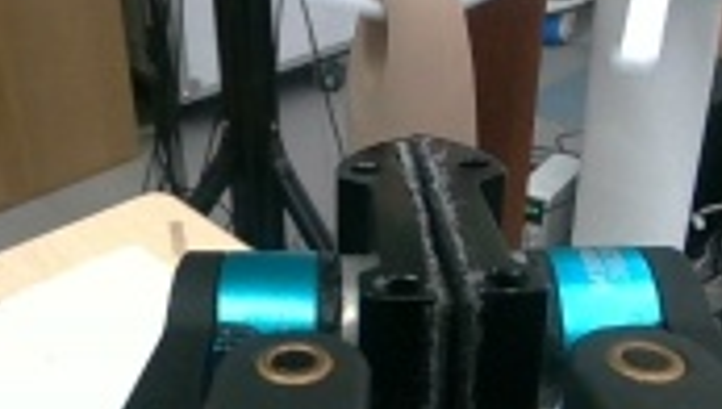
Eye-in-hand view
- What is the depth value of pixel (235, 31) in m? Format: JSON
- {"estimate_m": 1.58}
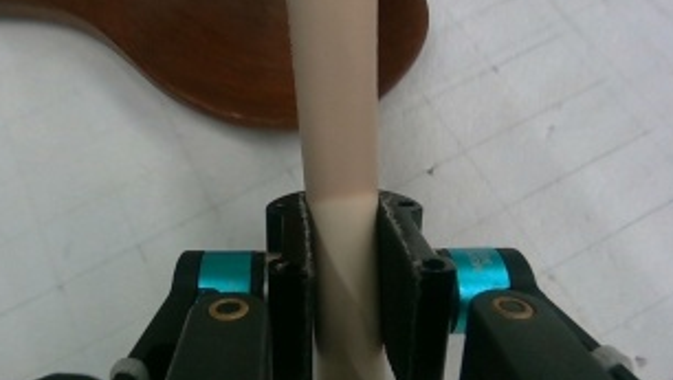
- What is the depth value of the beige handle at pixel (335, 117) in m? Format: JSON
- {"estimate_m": 0.08}
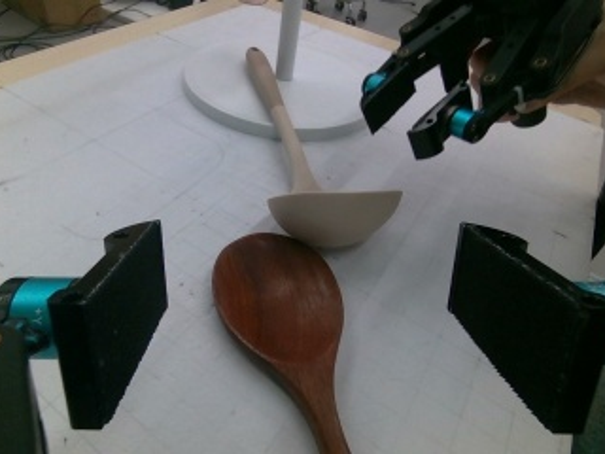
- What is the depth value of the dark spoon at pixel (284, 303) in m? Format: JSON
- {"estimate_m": 0.24}
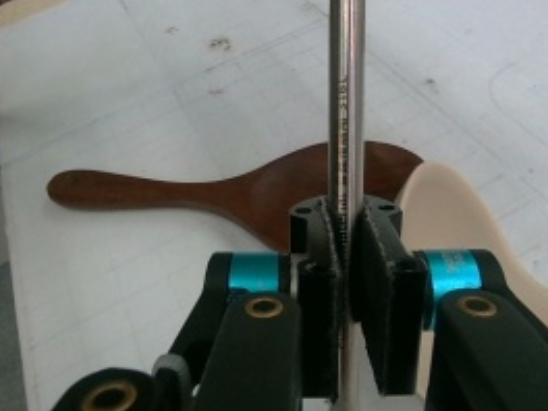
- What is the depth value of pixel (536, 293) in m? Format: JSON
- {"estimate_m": 0.17}
